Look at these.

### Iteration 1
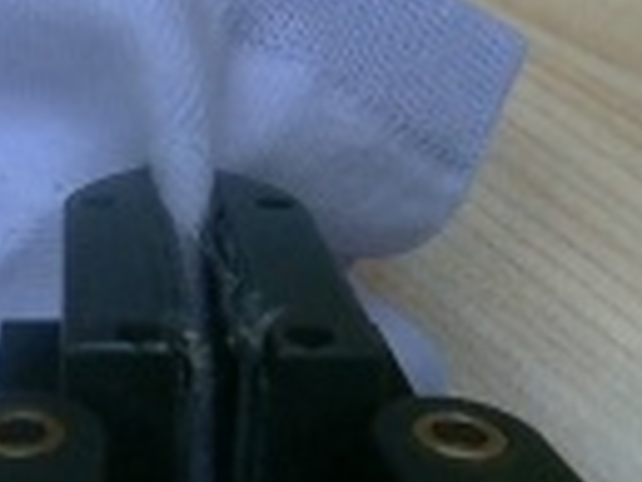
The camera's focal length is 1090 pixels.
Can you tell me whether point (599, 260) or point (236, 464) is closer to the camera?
Point (236, 464).
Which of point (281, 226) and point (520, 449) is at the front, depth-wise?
Point (520, 449).
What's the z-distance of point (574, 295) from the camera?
0.16 m.

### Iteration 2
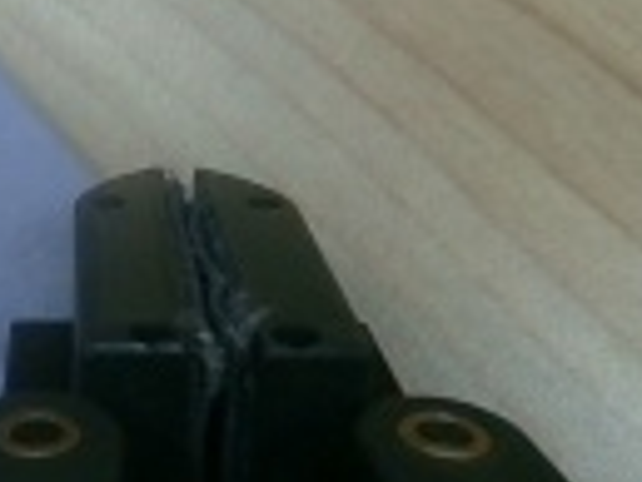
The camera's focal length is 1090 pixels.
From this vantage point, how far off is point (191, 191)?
0.11 m.

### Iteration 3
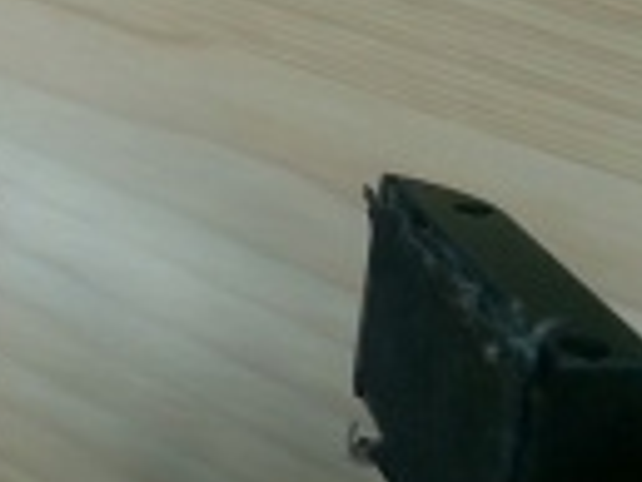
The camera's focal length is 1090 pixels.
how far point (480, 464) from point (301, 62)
0.10 m.
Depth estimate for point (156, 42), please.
0.17 m.
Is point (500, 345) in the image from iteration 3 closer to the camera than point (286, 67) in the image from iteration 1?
Yes.
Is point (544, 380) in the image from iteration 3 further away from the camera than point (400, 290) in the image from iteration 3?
No.
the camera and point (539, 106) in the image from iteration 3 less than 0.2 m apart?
Yes.
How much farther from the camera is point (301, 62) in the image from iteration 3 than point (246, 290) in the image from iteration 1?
0.08 m.
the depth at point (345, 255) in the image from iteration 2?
0.13 m.
